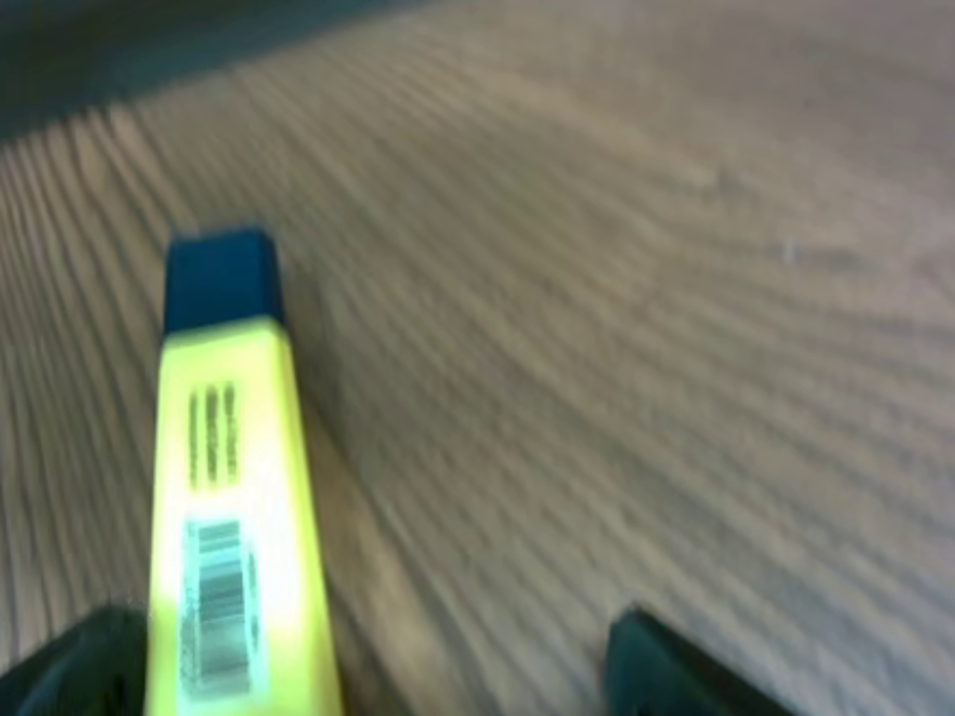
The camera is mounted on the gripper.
Q: If the yellow highlighter near (245, 704) and the dark cap near (221, 267) swapped places, would the yellow highlighter near (245, 704) end up farther from the camera than it is now?
A: yes
Q: Which would a lidar pulse from the camera bounce back from sooner: the yellow highlighter near (245, 704) or the dark cap near (221, 267)?
A: the yellow highlighter
Q: To slide the black barcode near (221, 615) away from the centre of the photo, which side of it should you push on, right or left?
A: right
